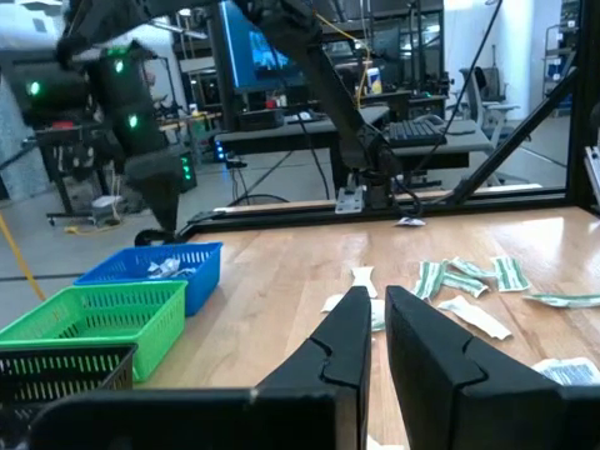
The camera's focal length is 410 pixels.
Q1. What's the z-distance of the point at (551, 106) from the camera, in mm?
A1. Approx. 634 mm

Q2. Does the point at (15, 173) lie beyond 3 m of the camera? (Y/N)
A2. Y

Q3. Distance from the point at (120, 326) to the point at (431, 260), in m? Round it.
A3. Approx. 0.41 m

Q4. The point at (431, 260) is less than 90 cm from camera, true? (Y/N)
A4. Y

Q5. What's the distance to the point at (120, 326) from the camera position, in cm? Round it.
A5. Approx. 49 cm

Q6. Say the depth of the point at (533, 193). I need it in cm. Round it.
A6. Approx. 73 cm

